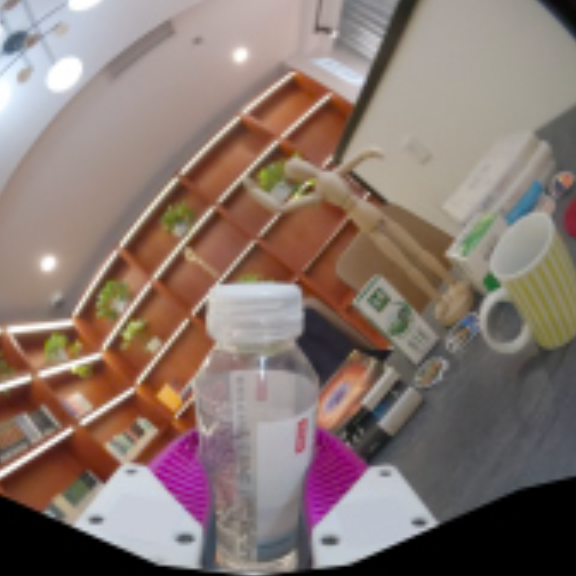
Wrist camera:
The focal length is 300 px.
**Question:** From where the camera sits, does the point at <433, 348> lie nearer than the point at <118, 313>? Write 1 for yes and 0 for no.
**Answer:** 1

**Question:** Compute the depth of the point at <488, 265> in camera coordinates. [cm]
**Answer:** Maybe 31.2 cm.

**Question:** Which has the larger depth value, the point at <46, 306> or the point at <351, 142>?
**Answer:** Looks like the point at <46, 306>.

